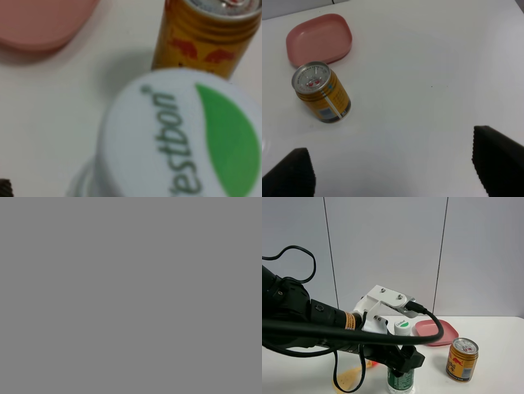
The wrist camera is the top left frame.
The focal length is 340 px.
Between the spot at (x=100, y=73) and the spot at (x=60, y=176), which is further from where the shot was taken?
The spot at (x=100, y=73), I'd say.
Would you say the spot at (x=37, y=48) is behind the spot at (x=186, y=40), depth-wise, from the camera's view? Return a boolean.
true
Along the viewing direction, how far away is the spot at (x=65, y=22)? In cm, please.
That's 28.1 cm.
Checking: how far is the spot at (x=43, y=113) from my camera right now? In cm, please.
About 22.8 cm from the camera.
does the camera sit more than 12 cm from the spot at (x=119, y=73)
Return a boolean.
true
